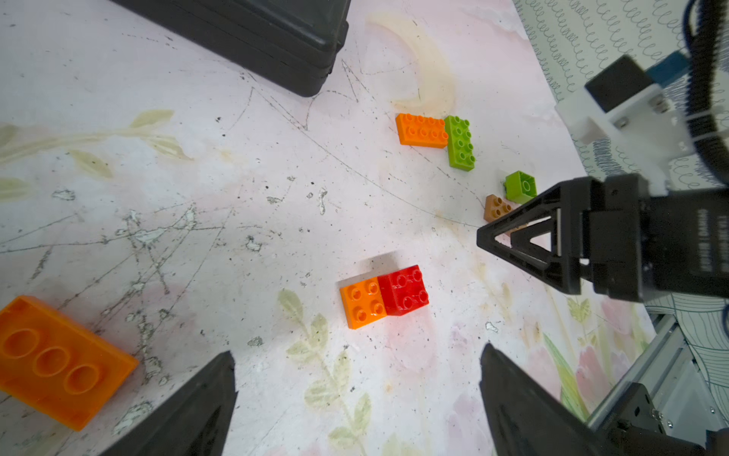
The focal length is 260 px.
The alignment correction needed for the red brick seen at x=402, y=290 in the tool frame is 3.5cm right and 5.1cm down.
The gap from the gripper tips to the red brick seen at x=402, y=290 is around 11.6cm.
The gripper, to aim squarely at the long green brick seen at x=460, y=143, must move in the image up.
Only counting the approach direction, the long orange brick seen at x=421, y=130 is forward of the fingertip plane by 23.7cm.
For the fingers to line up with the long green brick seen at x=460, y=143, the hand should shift 12.4cm right.
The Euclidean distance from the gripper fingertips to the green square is 32.0cm.
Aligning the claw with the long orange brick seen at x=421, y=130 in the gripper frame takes 7.0cm right and 4.4cm up.
